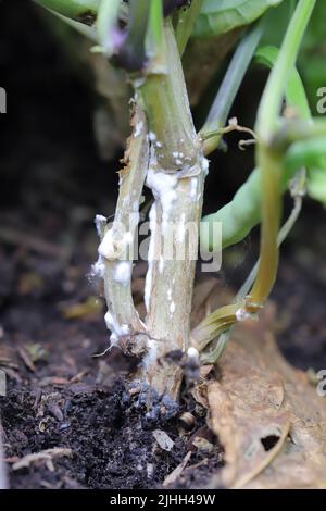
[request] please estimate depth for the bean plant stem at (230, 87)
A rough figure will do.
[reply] I'd estimate 21 cm.
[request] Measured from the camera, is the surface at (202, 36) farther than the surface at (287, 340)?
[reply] No
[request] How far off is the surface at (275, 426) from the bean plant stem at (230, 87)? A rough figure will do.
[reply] It's about 7 cm.
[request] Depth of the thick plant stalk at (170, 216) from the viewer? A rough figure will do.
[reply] Approximately 20 cm.
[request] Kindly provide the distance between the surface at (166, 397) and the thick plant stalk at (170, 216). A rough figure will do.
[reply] That's roughly 3 cm.
